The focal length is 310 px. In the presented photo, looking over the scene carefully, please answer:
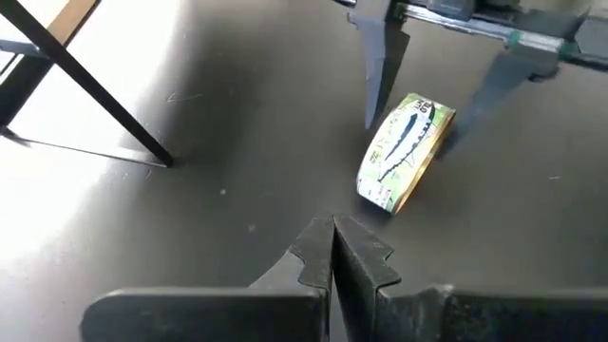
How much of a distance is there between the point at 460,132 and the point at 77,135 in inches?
14.12

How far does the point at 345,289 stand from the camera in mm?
84

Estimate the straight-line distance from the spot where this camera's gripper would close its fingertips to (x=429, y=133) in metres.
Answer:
0.115

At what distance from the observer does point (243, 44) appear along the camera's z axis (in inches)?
13.72

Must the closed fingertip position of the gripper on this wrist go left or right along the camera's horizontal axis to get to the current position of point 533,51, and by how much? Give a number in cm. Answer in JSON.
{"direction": "right", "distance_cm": 10.3}

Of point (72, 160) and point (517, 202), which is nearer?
point (517, 202)

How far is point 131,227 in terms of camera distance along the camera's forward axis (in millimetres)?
271

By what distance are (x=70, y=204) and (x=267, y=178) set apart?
18.8 cm

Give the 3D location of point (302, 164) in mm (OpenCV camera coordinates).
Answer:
(-3, -8, 280)

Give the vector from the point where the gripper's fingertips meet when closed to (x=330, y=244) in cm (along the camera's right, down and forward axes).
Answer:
(-0.4, -0.1, -3.1)

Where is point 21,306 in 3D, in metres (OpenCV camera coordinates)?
(-0.234, 0.109, 0.251)

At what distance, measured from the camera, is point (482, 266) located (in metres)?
0.232

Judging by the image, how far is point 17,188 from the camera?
0.299 metres

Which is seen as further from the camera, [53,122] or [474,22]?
[53,122]

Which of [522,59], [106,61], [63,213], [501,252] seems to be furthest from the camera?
[106,61]

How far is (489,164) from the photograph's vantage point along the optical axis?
0.866 feet

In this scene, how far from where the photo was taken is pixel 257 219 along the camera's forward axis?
0.864 feet

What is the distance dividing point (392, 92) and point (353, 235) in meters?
0.249

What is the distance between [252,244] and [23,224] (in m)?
0.219

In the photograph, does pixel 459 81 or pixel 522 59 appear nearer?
pixel 522 59

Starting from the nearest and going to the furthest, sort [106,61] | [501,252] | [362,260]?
1. [362,260]
2. [501,252]
3. [106,61]

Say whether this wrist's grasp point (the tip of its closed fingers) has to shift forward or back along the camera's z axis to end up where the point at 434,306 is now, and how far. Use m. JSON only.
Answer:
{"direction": "back", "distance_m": 0.069}

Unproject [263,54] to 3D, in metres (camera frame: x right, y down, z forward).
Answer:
(-0.047, -0.131, 0.339)

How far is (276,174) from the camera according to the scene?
0.279 m

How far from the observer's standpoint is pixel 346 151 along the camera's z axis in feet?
0.922

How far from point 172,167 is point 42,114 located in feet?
0.590

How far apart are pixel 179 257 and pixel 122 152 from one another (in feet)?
0.422
